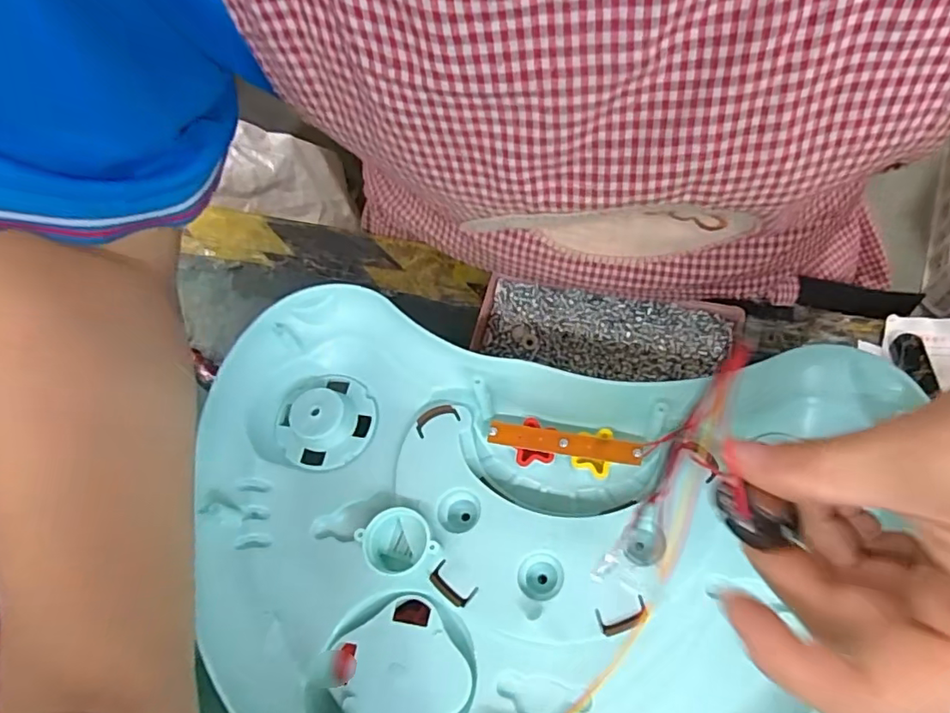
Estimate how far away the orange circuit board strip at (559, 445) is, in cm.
28.4
